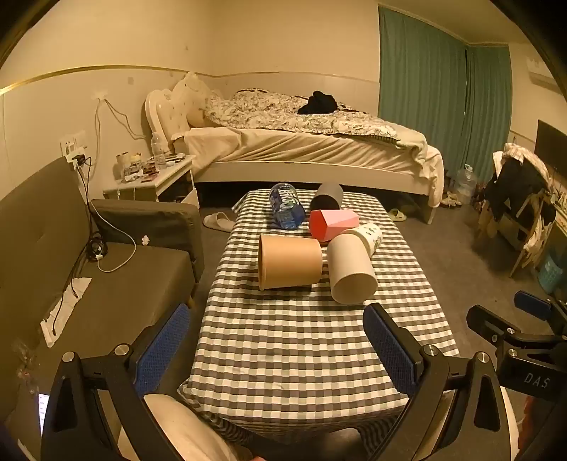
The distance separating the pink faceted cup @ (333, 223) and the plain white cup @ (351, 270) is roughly 5.4 in.
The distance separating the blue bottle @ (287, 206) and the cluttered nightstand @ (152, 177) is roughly 32.0 in.
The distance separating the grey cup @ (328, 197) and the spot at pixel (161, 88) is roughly 63.2 in.
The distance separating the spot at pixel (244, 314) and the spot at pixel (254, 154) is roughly 46.9 in.
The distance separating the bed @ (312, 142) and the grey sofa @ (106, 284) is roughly 50.5 in.
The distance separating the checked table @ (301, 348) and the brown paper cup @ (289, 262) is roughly 4.6 in.
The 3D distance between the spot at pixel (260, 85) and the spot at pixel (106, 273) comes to 102.4 in.
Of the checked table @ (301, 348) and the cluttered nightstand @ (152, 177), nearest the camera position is the checked table.
